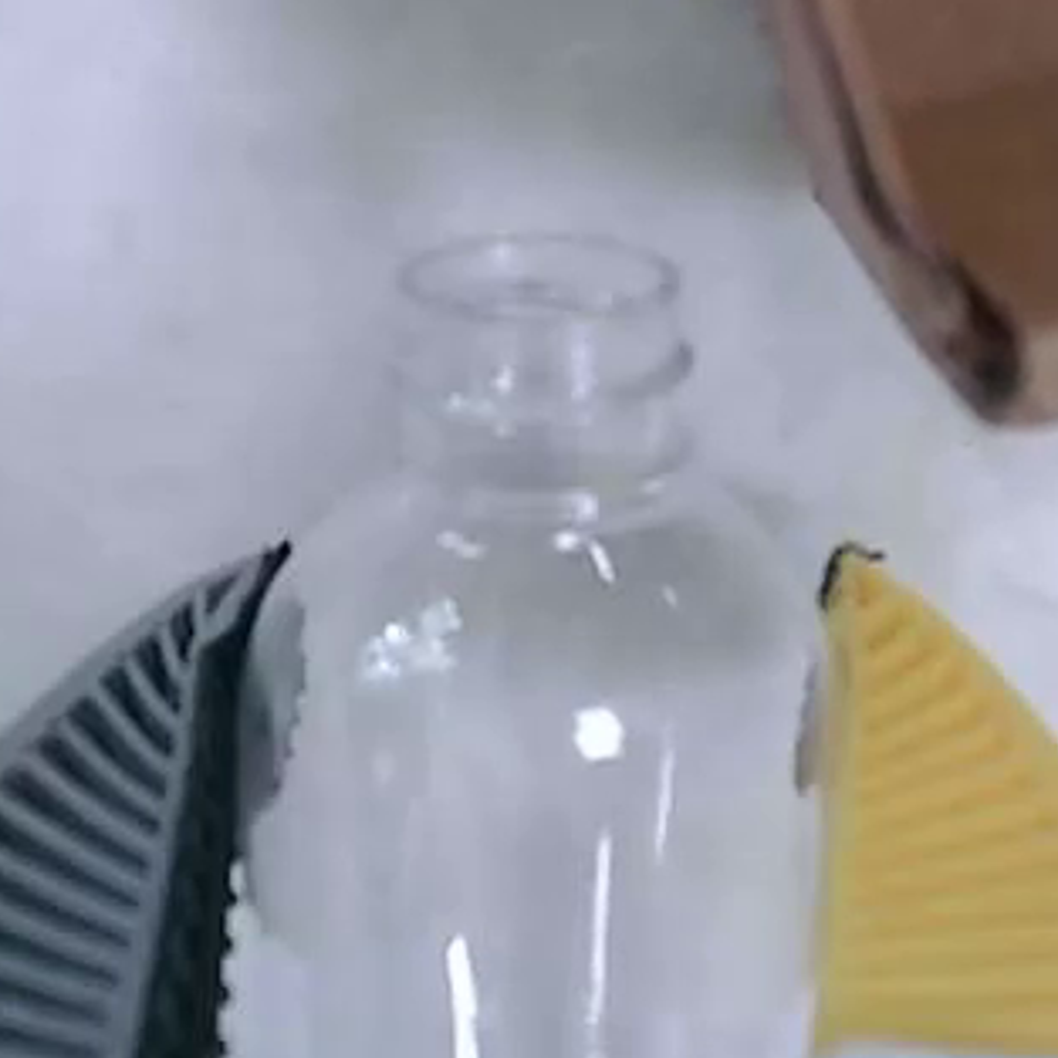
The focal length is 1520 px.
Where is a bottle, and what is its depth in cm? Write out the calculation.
Position in the image: (535, 836)
Edge pixels: (245, 706), (816, 706)
Size in pixels = 816 − 245 = 571 px
Actual size ≈ 4.8 cm
Depth = focal length × actual size ÷ size in pixels = 1520 × 4.8 ÷ 571 = 12.8 cm
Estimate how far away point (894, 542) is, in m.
0.126
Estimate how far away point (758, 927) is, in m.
0.125
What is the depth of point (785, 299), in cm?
12.3
